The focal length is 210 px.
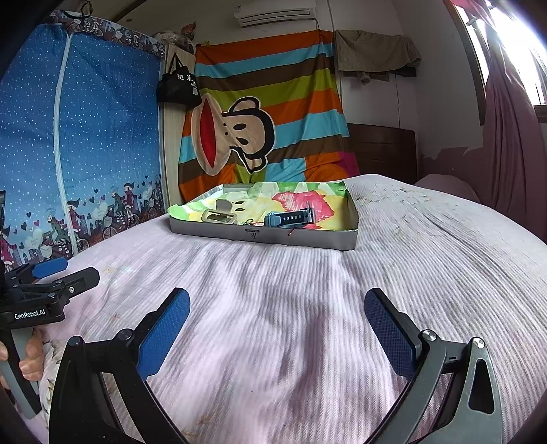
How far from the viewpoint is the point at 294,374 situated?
135 millimetres

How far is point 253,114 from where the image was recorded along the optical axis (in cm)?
152.0

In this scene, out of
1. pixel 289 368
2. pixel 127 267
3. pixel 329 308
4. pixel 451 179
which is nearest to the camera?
pixel 289 368

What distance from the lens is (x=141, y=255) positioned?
0.918ft

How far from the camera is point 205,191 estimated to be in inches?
56.34

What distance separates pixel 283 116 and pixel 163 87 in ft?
3.097

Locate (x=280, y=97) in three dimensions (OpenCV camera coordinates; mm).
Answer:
(43, -1094, 1485)

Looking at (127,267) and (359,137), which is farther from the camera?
(359,137)

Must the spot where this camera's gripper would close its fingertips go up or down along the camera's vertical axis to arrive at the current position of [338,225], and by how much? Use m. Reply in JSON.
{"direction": "up", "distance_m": 0.046}

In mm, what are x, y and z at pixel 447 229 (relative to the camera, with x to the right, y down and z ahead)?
(275, -2, 253)

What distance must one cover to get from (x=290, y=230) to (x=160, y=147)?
133.0 cm

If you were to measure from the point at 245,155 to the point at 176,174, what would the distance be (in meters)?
0.543

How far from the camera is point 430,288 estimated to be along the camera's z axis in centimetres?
16.7

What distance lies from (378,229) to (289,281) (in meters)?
0.192

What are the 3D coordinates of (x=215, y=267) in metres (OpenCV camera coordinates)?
(-0.079, 0.050, 0.269)

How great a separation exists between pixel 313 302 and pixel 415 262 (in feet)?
0.446

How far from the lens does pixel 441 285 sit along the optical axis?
0.163 m

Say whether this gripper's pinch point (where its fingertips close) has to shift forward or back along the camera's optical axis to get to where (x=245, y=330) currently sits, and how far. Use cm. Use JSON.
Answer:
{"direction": "forward", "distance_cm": 5.4}

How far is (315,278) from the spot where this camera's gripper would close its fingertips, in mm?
116

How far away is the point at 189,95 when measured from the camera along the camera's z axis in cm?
117.8

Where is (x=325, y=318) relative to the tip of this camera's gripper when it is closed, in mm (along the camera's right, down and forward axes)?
(46, 46, 50)

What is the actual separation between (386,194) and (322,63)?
1.633 meters

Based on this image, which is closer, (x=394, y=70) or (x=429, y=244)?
(x=429, y=244)

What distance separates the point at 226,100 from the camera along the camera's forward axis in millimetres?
1479

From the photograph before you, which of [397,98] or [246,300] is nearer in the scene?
[246,300]

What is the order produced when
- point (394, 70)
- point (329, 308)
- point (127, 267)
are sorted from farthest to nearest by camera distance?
point (394, 70), point (127, 267), point (329, 308)

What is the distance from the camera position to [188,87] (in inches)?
43.91
